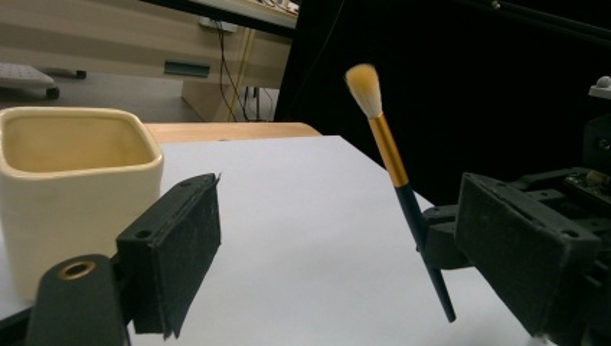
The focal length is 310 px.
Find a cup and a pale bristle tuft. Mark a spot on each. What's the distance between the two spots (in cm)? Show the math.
Cup: at (81, 154), depth ≈ 23.4 cm
Pale bristle tuft: at (362, 75), depth ≈ 12.3 cm
Difference in the image plane ≈ 19.3 cm
Depth difference = 23.4 − 12.3 = 11.1 cm
Total distance = √(difference in the image plane² + depth difference²) = √(19.3² + 11.1²) = 22.3 cm
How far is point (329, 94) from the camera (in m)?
1.591
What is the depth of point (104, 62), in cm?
123.3
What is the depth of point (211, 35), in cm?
143.2
